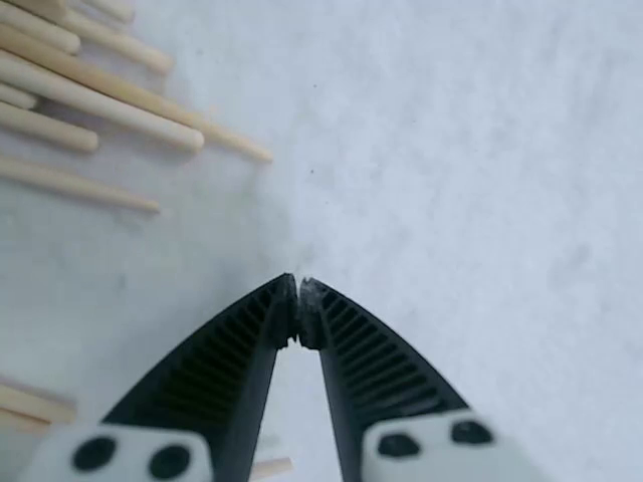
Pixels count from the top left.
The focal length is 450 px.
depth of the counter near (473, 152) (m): 0.162
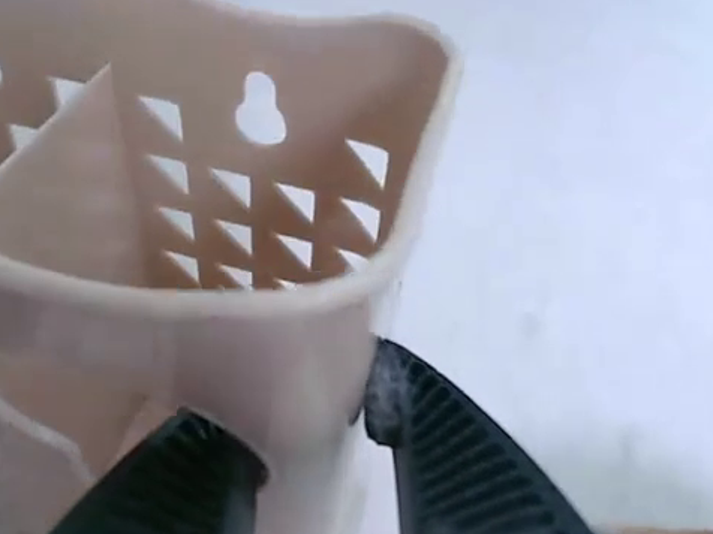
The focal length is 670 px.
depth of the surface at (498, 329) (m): 0.278
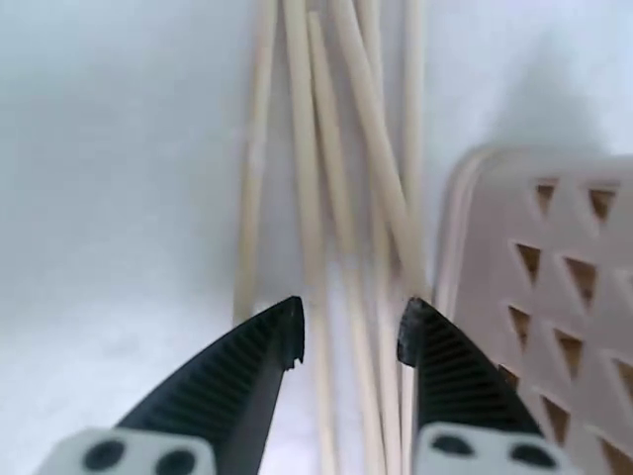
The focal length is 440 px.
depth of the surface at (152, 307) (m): 0.134
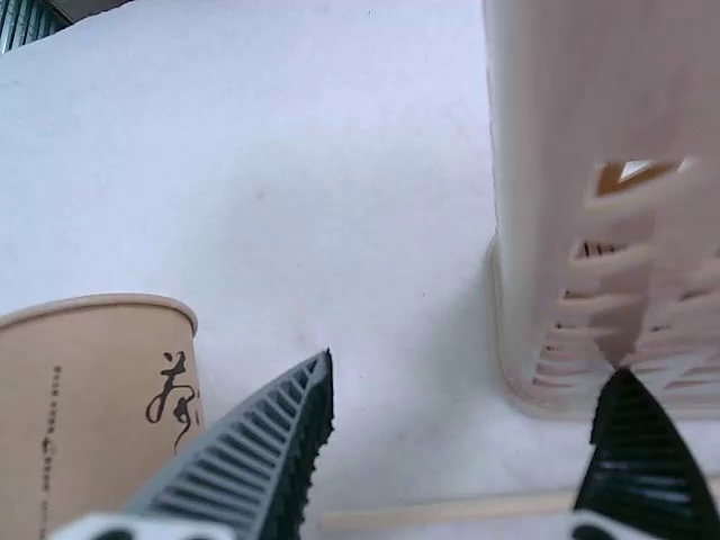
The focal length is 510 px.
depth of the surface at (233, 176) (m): 0.238
